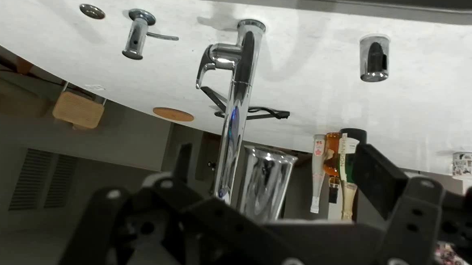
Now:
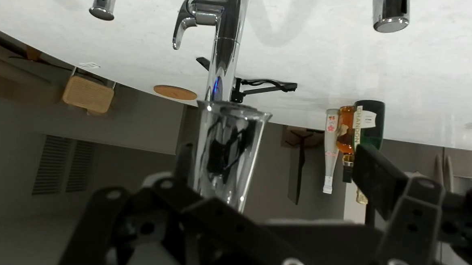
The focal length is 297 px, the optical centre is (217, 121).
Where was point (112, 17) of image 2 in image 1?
[140, 58]
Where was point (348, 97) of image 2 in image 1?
[333, 125]
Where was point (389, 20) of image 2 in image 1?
[373, 74]
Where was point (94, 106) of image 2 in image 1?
[82, 121]
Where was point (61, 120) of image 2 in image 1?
[45, 134]
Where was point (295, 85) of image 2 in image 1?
[287, 113]
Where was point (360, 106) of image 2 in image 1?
[345, 134]
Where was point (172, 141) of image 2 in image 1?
[158, 157]
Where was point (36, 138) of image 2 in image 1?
[17, 152]
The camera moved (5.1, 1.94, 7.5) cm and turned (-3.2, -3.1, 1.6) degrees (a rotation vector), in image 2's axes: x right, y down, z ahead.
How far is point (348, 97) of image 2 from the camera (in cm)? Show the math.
Match in image 1: (333, 125)
Lens distortion: small
With the camera's turn undone = (333, 125) rotated by (3.2, 3.1, -1.6) degrees = (352, 105)
Shift in y = 105 - 97 = 8 px, too small to triangulate
Depth ~ 91.2 cm
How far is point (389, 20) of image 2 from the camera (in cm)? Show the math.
Match in image 1: (373, 74)
Lens distortion: small
With the camera's turn undone = (373, 74) rotated by (3.2, 3.1, -1.6) degrees = (394, 50)
Shift in y = 50 - 20 = 30 px
Pixels from centre = 50 - 121 = -71 px
Depth = (focal length * move down - pixels from centre * move ahead) / shift = (297 * 1.94 - (-71) * 7.5) / 30 = (576.18 - (-532.5)) / 30 = 1108.68 / 30 = 37.0 cm
